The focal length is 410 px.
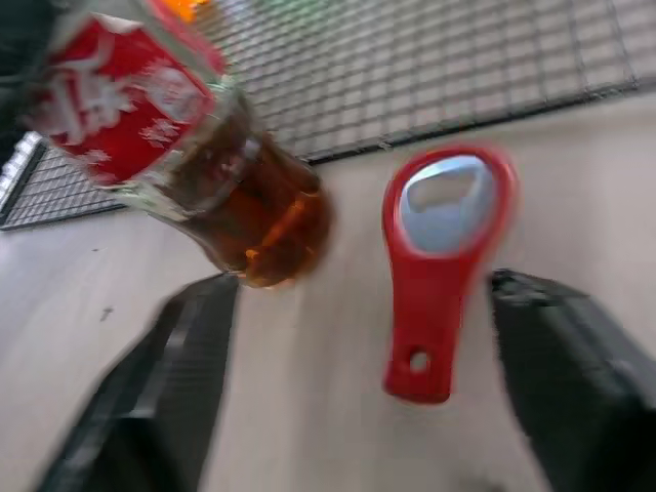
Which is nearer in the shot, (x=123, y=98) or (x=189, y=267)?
(x=123, y=98)

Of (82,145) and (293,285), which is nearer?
(82,145)

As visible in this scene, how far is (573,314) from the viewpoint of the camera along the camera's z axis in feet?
0.24

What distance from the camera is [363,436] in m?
0.13

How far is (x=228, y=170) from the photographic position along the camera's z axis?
13.2cm

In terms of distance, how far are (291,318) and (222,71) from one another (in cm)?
9.4

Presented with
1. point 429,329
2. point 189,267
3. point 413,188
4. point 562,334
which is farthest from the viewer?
point 189,267

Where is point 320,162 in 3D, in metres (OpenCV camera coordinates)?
(-0.001, -0.041, 0.197)

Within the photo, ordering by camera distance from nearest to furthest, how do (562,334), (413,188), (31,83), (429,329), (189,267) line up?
(562,334) < (31,83) < (429,329) < (413,188) < (189,267)

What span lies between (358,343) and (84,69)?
115mm

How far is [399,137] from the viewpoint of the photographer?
18.1cm

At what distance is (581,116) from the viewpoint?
14.5 cm

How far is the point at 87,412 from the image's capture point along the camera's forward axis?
6.1cm

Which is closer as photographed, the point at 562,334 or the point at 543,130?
the point at 562,334

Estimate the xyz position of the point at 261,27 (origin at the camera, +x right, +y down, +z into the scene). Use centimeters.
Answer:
(-4.3, -15.4, 28.4)

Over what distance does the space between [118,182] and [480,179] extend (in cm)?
11.8

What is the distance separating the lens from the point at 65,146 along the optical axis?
0.350ft

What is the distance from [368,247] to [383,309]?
2.7cm

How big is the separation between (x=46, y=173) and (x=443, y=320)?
35.3cm

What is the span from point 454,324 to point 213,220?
87mm

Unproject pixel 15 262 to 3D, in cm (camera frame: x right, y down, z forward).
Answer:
(-22.6, 1.2, 29.4)

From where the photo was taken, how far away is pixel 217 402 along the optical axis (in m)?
0.08

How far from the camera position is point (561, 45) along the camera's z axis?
0.16 m
